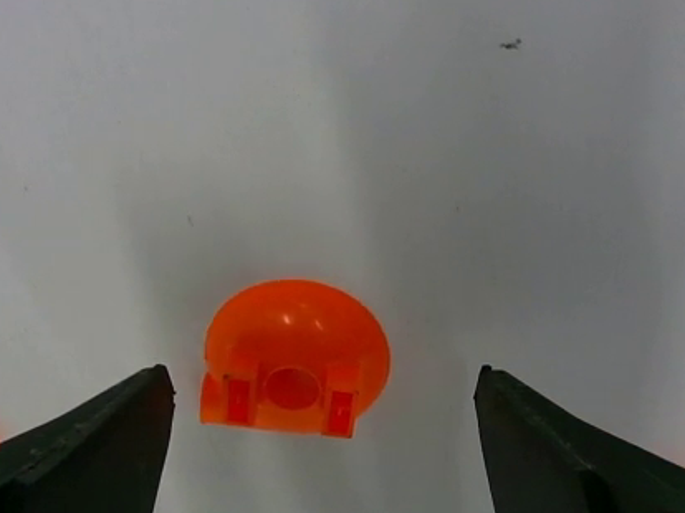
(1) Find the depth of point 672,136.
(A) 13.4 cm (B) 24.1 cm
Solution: A
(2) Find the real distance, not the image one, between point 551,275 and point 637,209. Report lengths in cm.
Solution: 2.3 cm
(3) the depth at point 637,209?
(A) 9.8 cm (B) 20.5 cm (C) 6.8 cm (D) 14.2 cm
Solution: D
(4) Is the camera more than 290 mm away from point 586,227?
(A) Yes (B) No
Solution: B
